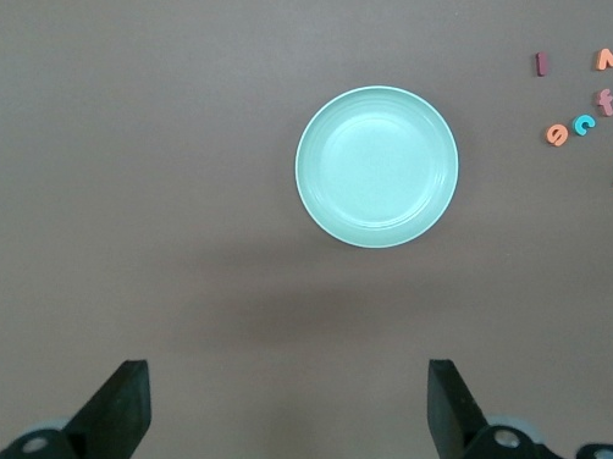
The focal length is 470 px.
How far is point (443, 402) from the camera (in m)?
0.13
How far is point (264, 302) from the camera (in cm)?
62.2
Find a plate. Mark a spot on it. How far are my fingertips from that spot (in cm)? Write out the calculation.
Where the fingertips would meet: pixel (290, 369), depth ≈ 16.4 cm
Plate: pixel (377, 151), depth ≈ 58.7 cm
Ahead = object depth - fingertip depth = 58.7 - 16.4 = 42.3 cm
Right of the fingertips ≈ 8.2 cm
Down from the fingertips ≈ -11.1 cm
Straight-line distance = √(ahead² + right² + down²) = √(42.3² + 8.2² + (-11.1)²) = 44.5 cm
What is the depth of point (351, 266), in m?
0.61
